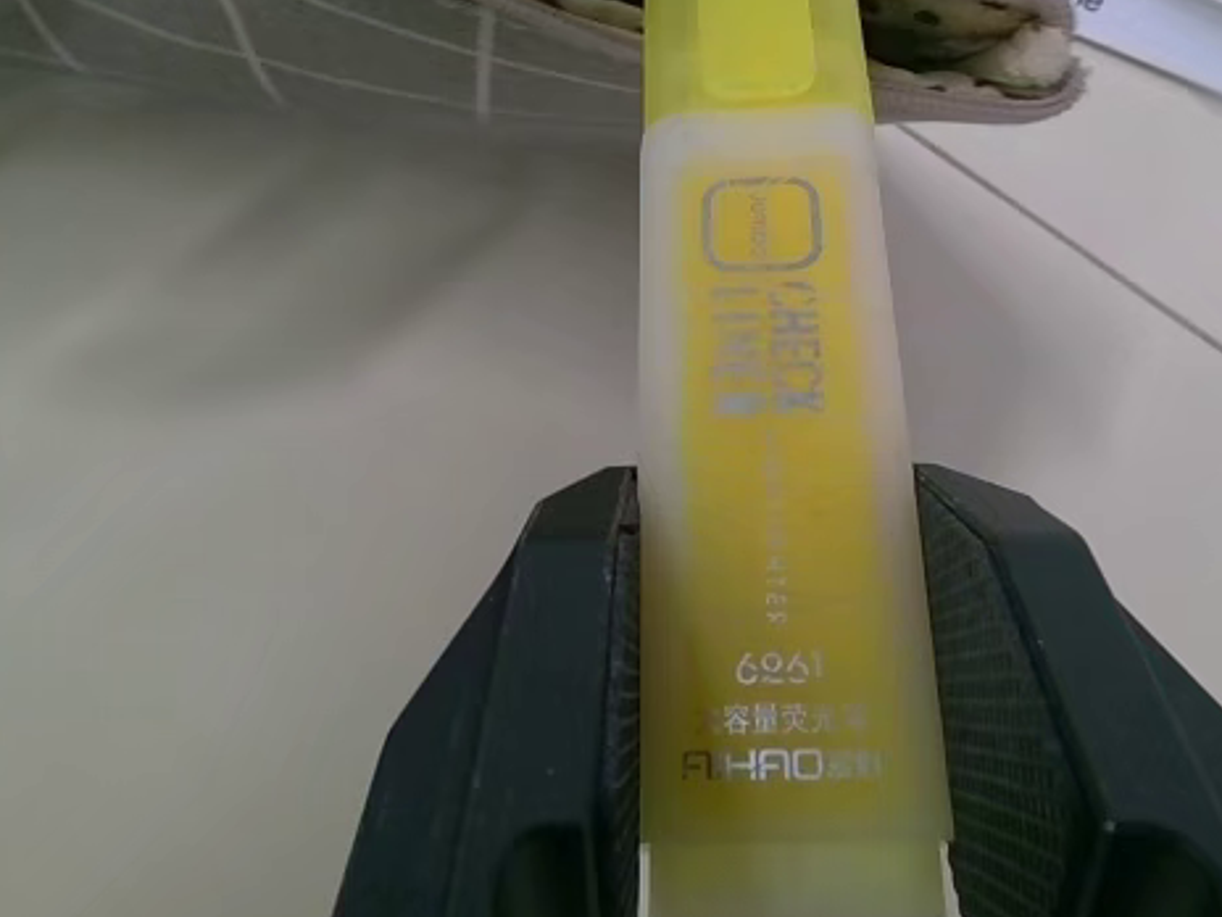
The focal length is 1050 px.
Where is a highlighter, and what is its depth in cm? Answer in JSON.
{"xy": [796, 810], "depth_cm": 7.9}
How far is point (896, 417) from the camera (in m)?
0.092
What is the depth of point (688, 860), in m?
0.078
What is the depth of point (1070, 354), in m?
0.231
